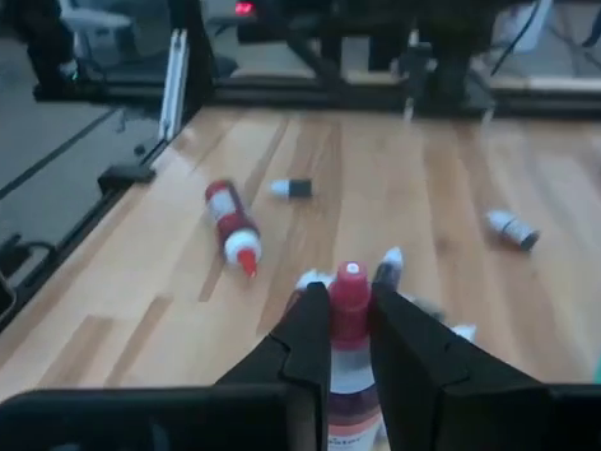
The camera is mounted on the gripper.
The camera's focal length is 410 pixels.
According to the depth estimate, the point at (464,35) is 0.52 meters from the camera.
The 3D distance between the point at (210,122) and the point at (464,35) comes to 0.35 meters.
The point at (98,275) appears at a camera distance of 0.35 meters.
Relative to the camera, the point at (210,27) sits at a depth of 0.59 meters.
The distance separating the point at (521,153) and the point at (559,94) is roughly 0.18 meters.
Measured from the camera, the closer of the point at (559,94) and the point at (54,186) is the point at (559,94).
